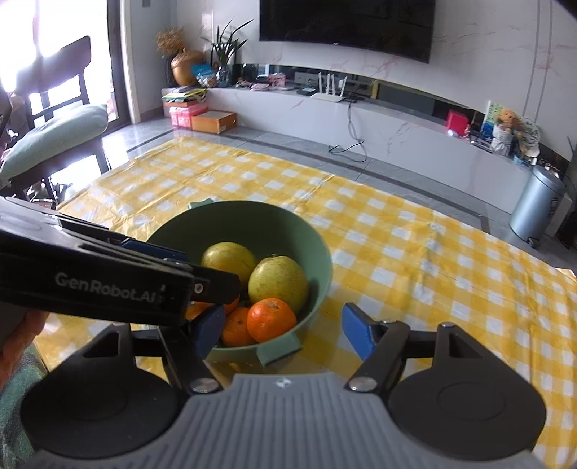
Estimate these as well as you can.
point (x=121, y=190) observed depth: 50.0 cm
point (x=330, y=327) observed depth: 29.2 cm
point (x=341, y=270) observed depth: 35.9 cm
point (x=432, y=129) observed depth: 133.0 cm
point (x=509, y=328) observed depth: 27.3 cm
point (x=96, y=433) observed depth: 3.4 cm
